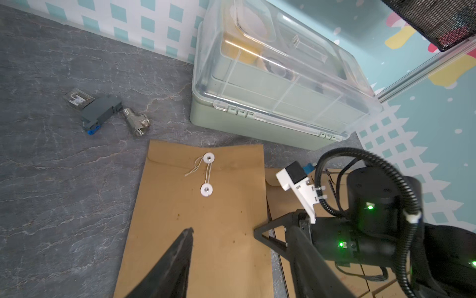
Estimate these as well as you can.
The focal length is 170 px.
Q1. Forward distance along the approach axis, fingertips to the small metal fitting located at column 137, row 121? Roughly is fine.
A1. Approx. 24 cm.

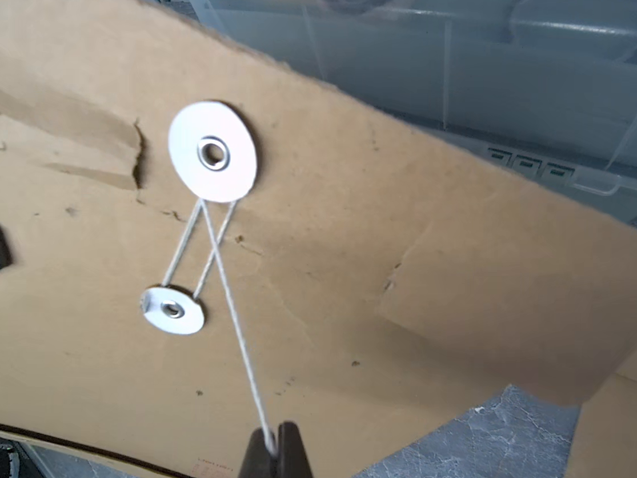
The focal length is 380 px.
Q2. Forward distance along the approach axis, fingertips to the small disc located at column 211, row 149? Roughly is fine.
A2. Approx. 3 cm.

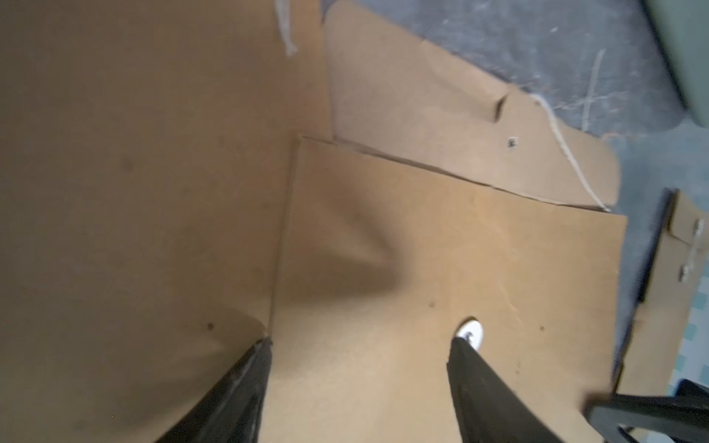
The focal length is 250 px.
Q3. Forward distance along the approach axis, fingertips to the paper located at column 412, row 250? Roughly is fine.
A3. Approx. 4 cm.

